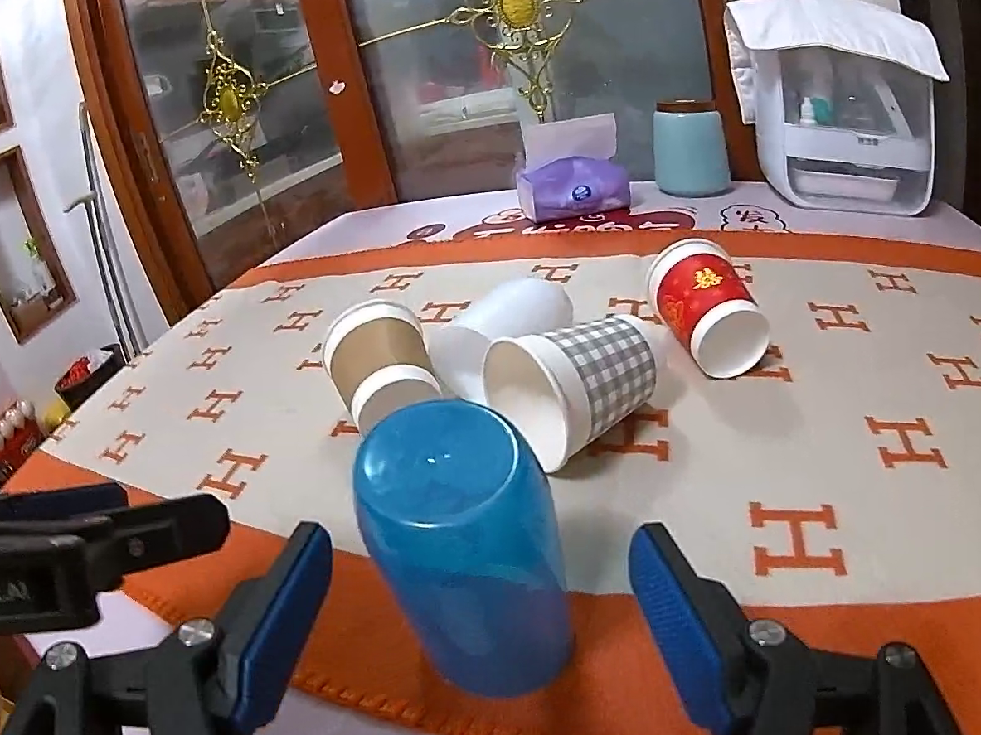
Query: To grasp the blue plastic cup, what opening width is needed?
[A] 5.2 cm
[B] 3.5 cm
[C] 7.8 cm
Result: A
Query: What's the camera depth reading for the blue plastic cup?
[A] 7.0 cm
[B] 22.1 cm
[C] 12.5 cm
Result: C
